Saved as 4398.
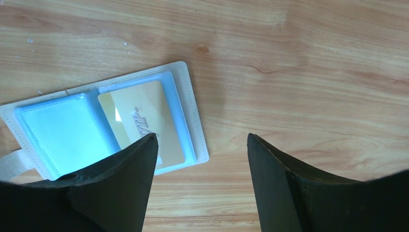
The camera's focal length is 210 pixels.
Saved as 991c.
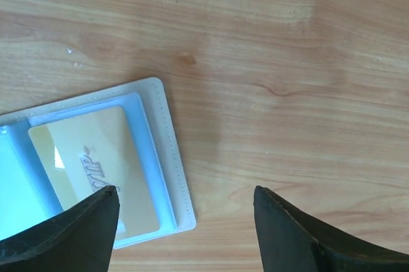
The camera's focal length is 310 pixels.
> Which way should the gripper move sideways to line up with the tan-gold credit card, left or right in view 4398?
left
